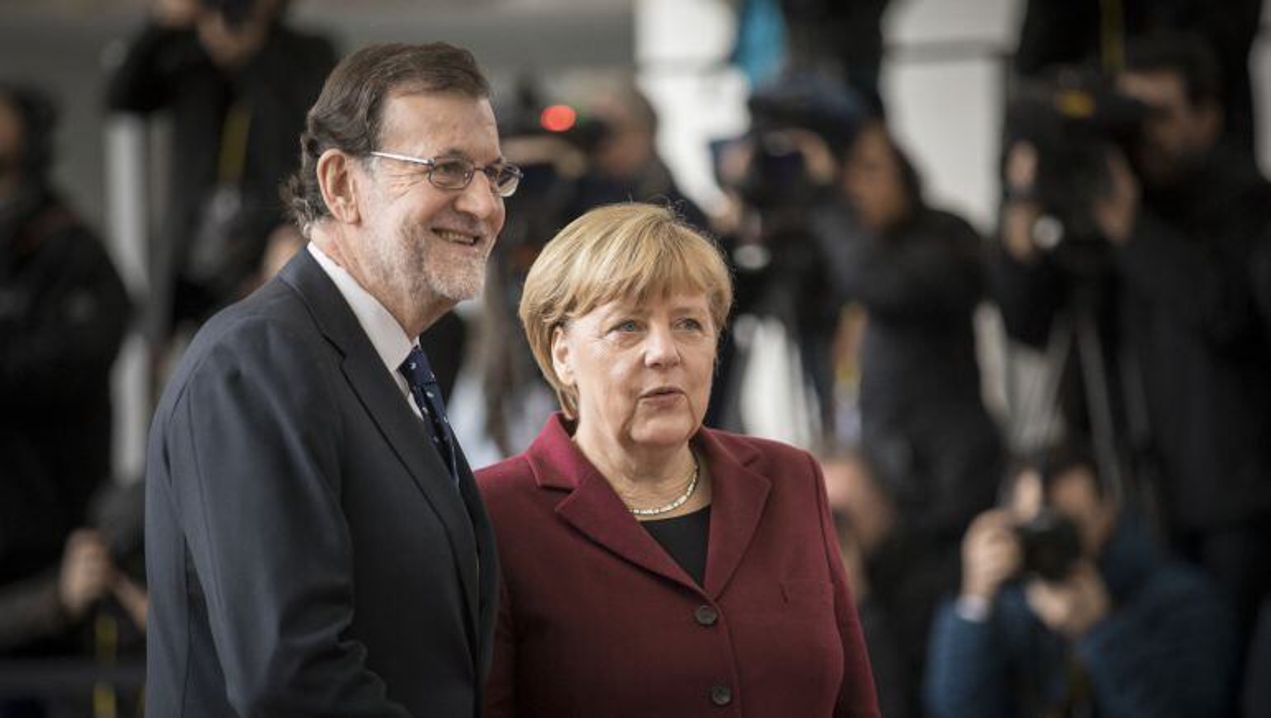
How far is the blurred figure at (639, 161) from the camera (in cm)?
945.3
